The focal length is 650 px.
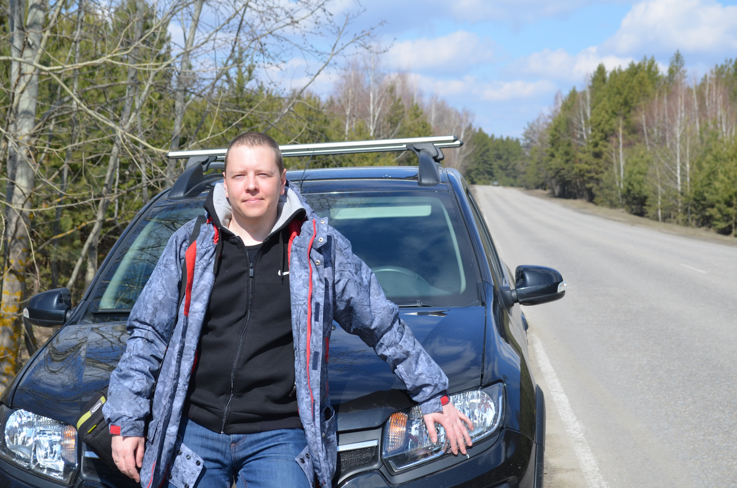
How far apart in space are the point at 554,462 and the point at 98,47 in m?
5.95

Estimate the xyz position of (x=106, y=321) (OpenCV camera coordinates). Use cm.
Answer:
(-115, 34, 284)

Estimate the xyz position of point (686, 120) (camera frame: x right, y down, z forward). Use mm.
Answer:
(23349, -9078, 47312)

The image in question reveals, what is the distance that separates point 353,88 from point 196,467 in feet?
82.0

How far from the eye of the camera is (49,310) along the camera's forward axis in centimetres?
298

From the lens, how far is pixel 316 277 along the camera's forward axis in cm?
197

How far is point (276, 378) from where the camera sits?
1942mm

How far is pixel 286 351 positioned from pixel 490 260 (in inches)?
61.4

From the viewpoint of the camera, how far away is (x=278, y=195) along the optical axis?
2061 millimetres

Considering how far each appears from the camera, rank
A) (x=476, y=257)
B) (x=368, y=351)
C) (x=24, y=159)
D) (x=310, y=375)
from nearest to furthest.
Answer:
(x=310, y=375), (x=368, y=351), (x=476, y=257), (x=24, y=159)

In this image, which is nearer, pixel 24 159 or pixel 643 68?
pixel 24 159

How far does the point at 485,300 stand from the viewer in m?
2.85

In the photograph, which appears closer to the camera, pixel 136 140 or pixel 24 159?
pixel 24 159

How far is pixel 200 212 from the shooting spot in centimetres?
334

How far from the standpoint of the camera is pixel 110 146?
6.77 m

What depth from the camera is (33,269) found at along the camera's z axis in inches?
296

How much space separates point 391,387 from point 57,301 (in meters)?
1.75

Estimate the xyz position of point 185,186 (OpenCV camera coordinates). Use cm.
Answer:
(-98, -31, 346)

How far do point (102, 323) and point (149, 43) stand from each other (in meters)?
5.88

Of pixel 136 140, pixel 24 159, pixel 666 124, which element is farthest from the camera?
pixel 666 124

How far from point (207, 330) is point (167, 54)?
6.28 meters

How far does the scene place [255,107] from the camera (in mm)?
8008

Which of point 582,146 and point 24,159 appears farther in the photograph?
point 582,146
